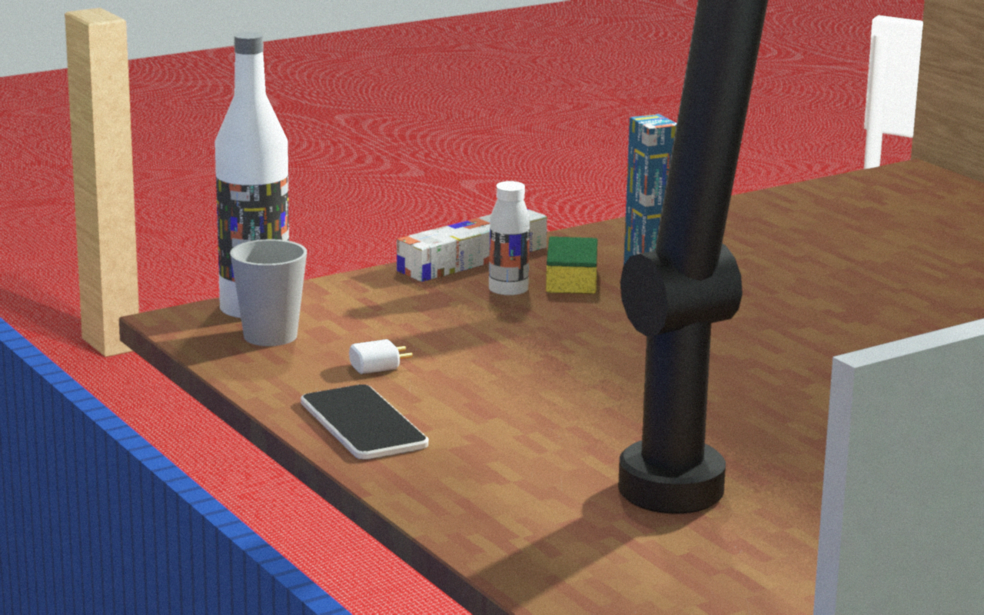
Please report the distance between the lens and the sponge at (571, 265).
Maybe 8.0 ft.
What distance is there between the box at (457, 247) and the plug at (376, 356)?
I'd say 1.0 ft.
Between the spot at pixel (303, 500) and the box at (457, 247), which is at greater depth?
The spot at pixel (303, 500) is the more distant one.
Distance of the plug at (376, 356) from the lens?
Roughly 7.3 ft from the viewpoint.
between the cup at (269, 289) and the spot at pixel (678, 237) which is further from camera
Farther: the cup at (269, 289)
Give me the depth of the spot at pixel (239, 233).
It's roughly 7.7 ft from the lens.
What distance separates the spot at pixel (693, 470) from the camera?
6.4 ft, roughly.
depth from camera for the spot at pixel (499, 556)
Approximately 6.1 ft.
